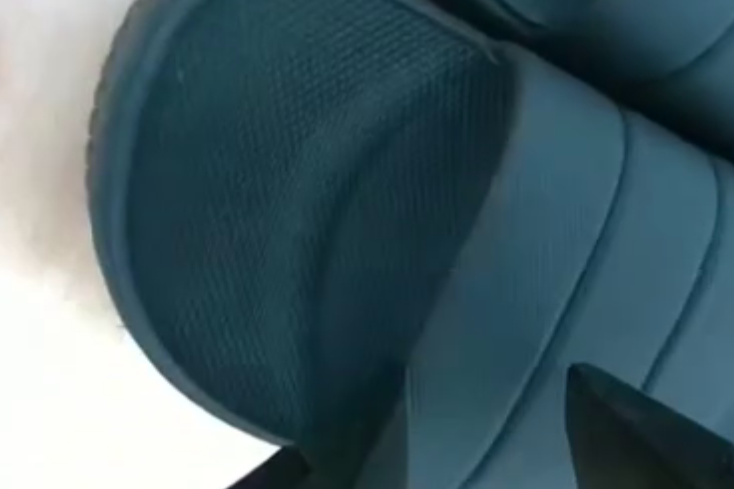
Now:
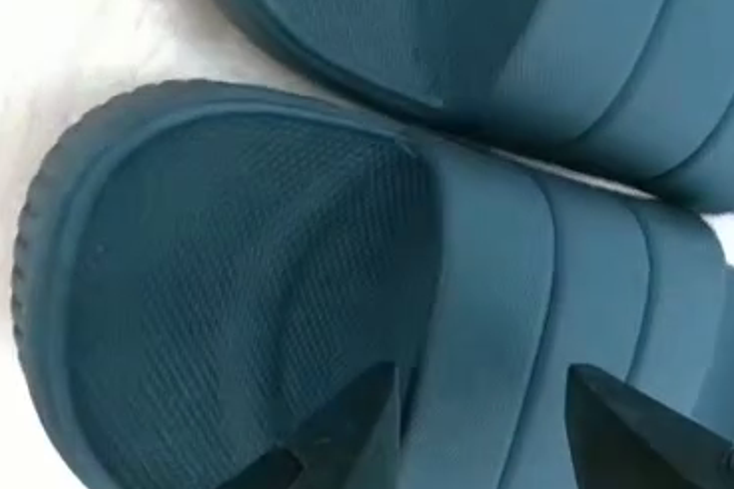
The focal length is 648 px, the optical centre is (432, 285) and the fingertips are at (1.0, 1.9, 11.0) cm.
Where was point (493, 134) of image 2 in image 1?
[584, 64]
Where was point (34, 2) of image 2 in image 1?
out of view
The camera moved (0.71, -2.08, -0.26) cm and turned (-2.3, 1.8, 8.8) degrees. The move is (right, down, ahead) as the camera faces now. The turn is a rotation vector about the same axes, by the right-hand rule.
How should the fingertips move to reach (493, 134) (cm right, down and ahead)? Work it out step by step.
Match in image 1: (584, 64)
Lens distortion: small
Corrected for the turn = (584, 64) rotated by (2.3, -1.8, -8.8) degrees = (527, 17)
Shift in y = 17 - 134 = -117 px
Pixels from centre = 17 - 285 = -268 px
Depth = (focal length · move down - pixels from centre · move ahead) / shift = (648 · (-2.08) - (-268) · (-0.26)) / (-117) = (-1347.84 - 69.68) / (-117) = -1417.52 / (-117) = 12.1 cm
Right of the camera = (x - centre x) · depth / focal length = (493 - 432) · 12.1 / 648 = 1.1 cm
Down from the camera = (y - centre y) · depth / focal length = (134 - 285) · 12.1 / 648 = -2.8 cm
From the fingertips = (right, down, depth) - fingertips = (1.1, -2.8, 12.1) - (1.0, 1.9, 11.0) = (0.1, -4.7, 1.1) cm
Would the fingertips close on that exact spot? no
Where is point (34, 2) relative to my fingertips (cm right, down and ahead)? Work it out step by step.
Match in image 1: out of view, so can't triangulate
Depth by eye ≈ 10.4 cm
Right of the camera = (x - centre x) · depth / focal length = (34 - 432) · 10.4 / 648 = -6.4 cm
Down from the camera = (y - centre y) · depth / focal length = (2 - 285) · 10.4 / 648 = -4.5 cm
From the fingertips = (right, down, depth) - fingertips = (-6.4, -4.5, 10.4) - (1.0, 1.9, 11.0) = (-7.4, -6.4, -0.6) cm
Would the fingertips close on that exact spot? no
